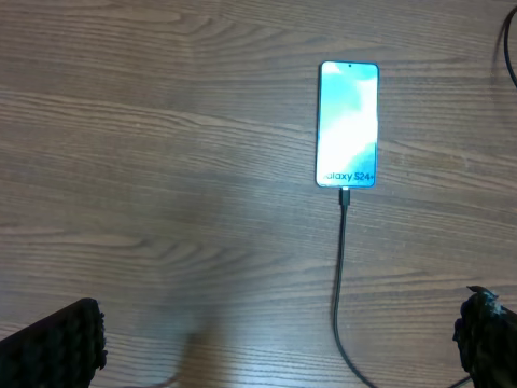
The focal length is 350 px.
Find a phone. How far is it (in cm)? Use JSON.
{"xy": [348, 79], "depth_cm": 43.9}
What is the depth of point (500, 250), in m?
0.46
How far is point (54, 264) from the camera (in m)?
0.42
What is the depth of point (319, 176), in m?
0.44
